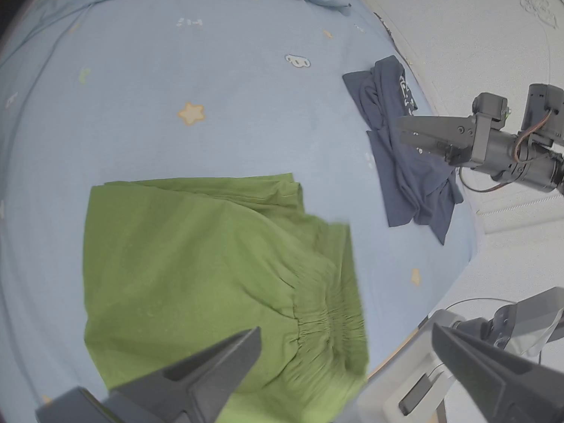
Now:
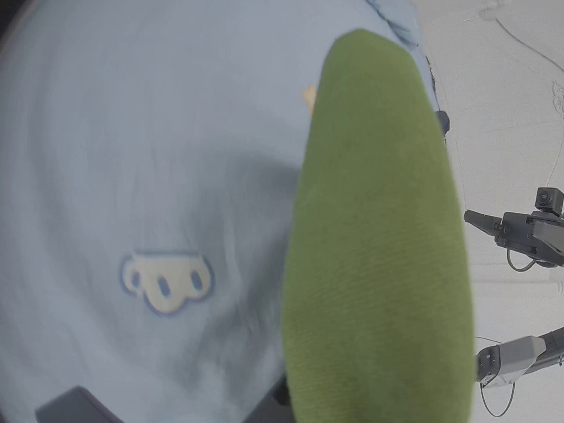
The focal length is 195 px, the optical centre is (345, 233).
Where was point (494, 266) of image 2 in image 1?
[515, 208]
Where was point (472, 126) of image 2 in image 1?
[444, 62]
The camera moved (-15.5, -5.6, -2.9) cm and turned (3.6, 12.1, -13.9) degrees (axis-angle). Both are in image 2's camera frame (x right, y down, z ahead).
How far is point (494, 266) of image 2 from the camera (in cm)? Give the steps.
Match in image 1: (515, 208)
Lens distortion: too large to triangulate
Depth ≈ 65.3 cm
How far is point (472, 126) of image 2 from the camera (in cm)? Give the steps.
Match in image 1: (444, 62)
Lens distortion: too large to triangulate
Depth ≈ 67.0 cm
